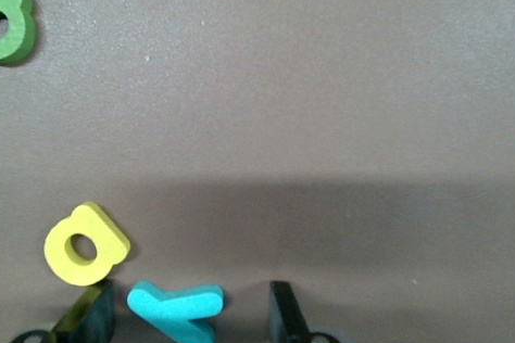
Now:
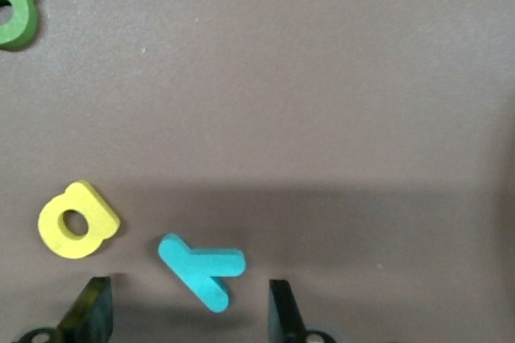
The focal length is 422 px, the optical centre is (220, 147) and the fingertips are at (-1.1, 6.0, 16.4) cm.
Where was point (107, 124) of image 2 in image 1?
[112, 138]
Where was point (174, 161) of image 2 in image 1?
[185, 174]
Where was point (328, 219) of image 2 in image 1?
[350, 225]
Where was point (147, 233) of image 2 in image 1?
[159, 254]
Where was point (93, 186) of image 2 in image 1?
[101, 207]
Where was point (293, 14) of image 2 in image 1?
[308, 10]
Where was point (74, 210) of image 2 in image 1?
[81, 234]
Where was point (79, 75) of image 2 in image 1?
[81, 88]
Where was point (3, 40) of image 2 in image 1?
[0, 56]
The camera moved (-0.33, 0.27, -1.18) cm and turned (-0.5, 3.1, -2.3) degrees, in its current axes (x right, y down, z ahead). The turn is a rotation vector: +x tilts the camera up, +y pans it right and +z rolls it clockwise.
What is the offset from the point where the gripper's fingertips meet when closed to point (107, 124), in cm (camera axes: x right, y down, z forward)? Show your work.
In image 1: (112, 138)
Lens distortion: small
With the camera's turn undone = (112, 138) rotated by (0.5, -3.1, 2.3) degrees = (88, 129)
Disparity in x = 88 − 107 = -19 px
Pixels from centre = 88 − 220 = -132 px
Depth = (focal length × move right − pixels from centre × move ahead) ÷ disparity = (422 × (-0.33) − (-132) × (-1.18)) ÷ (-19) = (-139.26 − 155.76) ÷ (-19) = -295.02 ÷ (-19) = 15.5 cm
Right of the camera = (x − centre x) × depth ÷ focal length = (107 − 220) × 15.5 ÷ 422 = -4.2 cm
Down from the camera = (y − centre y) × depth ÷ focal length = (124 − 147) × 15.5 ÷ 422 = -0.8 cm
Offset = (right, down, depth) − fingertips = (-4.2, -0.8, 15.5) − (-1.1, 6.0, 16.4) = (-3.1, -6.8, -0.9) cm
Between the fingers? no
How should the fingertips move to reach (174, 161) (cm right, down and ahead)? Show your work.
In image 1: (185, 174)
Lens distortion: small
With the camera's turn undone = (185, 174) rotated by (0.5, -3.1, 2.3) degrees = (161, 169)
Disparity in x = 161 − 174 = -13 px
Pixels from centre = 161 − 220 = -59 px
Depth = (focal length × move right − pixels from centre × move ahead) ÷ disparity = (422 × (-0.33) − (-59) × (-1.18)) ÷ (-13) = (-139.26 − 69.62) ÷ (-13) = -208.88 ÷ (-13) = 16.1 cm
Right of the camera = (x − centre x) × depth ÷ focal length = (174 − 220) × 16.1 ÷ 422 = -1.8 cm
Down from the camera = (y − centre y) × depth ÷ focal length = (161 − 147) × 16.1 ÷ 422 = 0.5 cm
Offset = (right, down, depth) − fingertips = (-1.8, 0.5, 16.1) − (-1.1, 6.0, 16.4) = (-0.7, -5.5, -0.3) cm
Between the fingers? no
